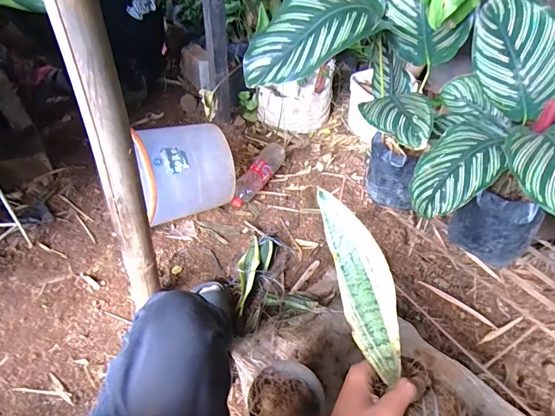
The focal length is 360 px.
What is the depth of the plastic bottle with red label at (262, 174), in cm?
130.1
